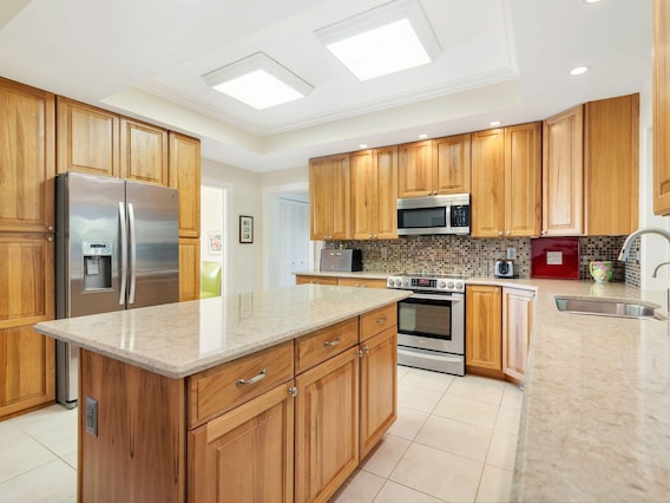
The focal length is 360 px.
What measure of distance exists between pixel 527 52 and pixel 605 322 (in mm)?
1637

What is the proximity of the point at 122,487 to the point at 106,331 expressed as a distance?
0.53 meters

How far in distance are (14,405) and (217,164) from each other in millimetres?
3235

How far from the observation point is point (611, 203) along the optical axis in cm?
287

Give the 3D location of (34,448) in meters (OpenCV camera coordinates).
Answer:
(-1.81, 1.19, 2.12)

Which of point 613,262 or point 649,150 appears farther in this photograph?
point 613,262

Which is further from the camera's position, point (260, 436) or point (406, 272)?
point (406, 272)

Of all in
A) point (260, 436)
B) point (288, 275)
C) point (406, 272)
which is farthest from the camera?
point (288, 275)

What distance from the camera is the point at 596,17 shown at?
72.6 inches

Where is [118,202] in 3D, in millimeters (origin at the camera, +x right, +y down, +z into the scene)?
(-1756, -397, 2861)

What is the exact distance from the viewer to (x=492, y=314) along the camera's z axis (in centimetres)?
326

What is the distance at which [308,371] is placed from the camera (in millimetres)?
1484

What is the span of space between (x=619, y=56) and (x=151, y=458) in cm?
314

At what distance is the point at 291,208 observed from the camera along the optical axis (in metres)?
5.93

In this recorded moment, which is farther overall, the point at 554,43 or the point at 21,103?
the point at 21,103

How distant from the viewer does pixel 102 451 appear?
126cm

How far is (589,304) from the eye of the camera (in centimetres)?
228

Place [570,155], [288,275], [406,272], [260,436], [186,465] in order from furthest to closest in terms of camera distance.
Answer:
[288,275]
[406,272]
[570,155]
[260,436]
[186,465]

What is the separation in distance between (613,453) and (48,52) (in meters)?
3.12

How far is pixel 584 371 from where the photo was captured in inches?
36.5

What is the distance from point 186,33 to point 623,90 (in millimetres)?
3063

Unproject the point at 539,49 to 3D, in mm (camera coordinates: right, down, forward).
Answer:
(1207, -1194, 2127)

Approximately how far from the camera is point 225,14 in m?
1.87
